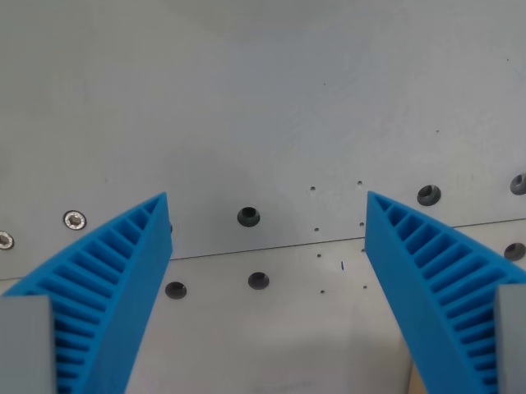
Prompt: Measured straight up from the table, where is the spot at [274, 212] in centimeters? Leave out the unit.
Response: 0.0

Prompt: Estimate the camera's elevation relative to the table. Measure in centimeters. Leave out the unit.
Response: 35.2

